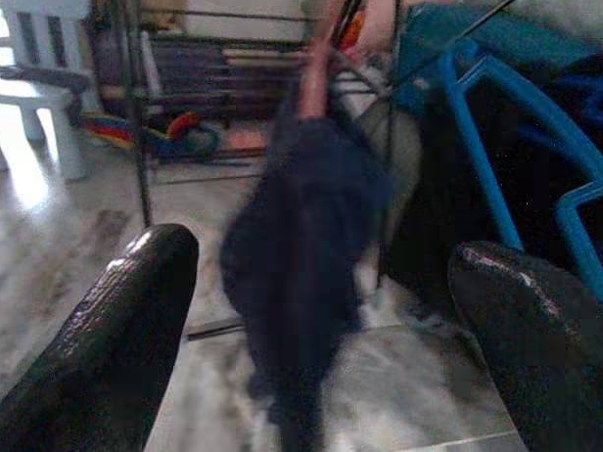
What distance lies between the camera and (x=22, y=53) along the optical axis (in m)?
1.160

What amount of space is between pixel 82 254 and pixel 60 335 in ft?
3.918

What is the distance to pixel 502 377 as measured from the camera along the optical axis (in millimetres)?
79

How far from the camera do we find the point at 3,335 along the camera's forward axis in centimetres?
89.0

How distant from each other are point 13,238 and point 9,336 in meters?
0.352

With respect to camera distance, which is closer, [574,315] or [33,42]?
[574,315]

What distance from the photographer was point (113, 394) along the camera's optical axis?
0.062 meters

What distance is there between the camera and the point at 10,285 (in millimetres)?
995

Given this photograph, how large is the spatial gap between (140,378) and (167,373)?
0.014 metres

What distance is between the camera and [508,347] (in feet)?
0.253

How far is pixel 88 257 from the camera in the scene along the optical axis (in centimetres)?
110.2

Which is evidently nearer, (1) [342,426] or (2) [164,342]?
(2) [164,342]

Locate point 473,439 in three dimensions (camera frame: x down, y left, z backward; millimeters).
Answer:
(459, -368, -850)

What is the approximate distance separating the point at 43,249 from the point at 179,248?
1228mm

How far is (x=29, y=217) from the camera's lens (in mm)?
1198

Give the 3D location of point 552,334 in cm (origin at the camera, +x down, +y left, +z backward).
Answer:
(1.8, -4.2, -6.6)

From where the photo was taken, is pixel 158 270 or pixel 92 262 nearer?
pixel 158 270
